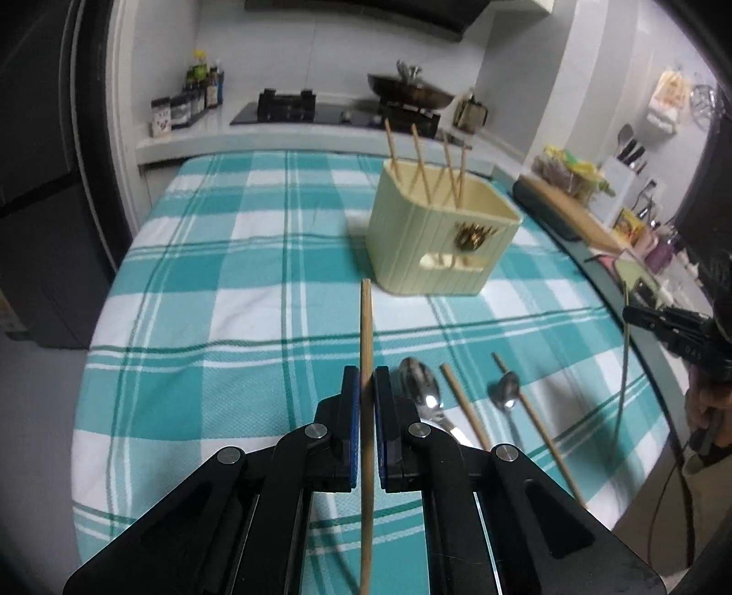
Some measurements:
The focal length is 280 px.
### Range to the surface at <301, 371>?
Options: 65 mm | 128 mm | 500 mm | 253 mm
253 mm

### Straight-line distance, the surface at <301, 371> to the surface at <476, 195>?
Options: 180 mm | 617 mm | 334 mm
334 mm

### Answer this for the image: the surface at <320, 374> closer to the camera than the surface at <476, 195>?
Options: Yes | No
Yes

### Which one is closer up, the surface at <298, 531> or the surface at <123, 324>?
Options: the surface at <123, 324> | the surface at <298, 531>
the surface at <298, 531>

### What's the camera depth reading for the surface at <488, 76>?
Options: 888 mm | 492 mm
888 mm

